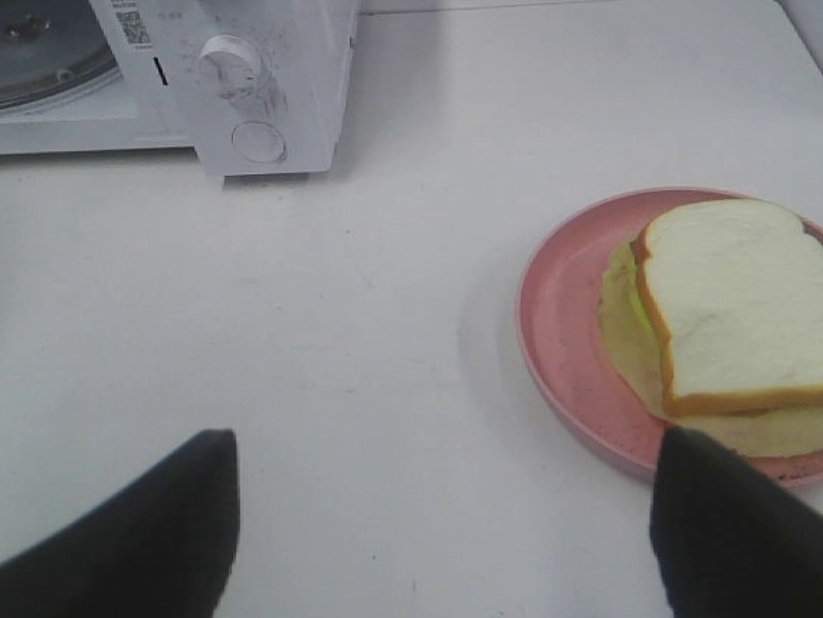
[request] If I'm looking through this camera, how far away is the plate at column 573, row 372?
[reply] Looks like 41.1 centimetres.
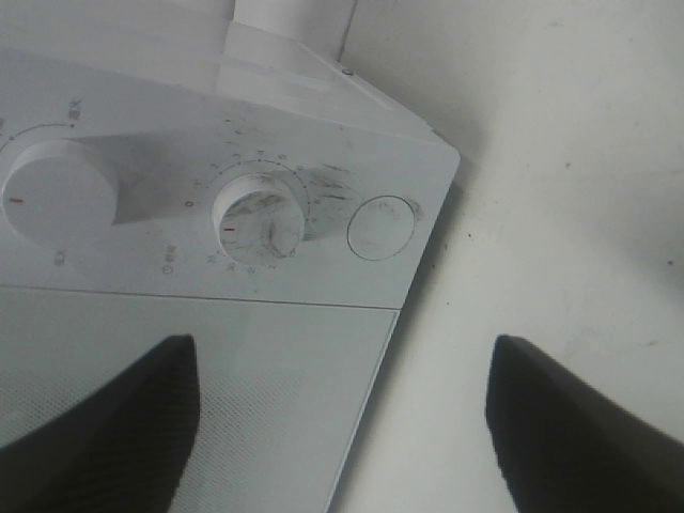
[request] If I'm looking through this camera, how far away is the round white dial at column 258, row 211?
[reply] Looks like 21.6 centimetres.
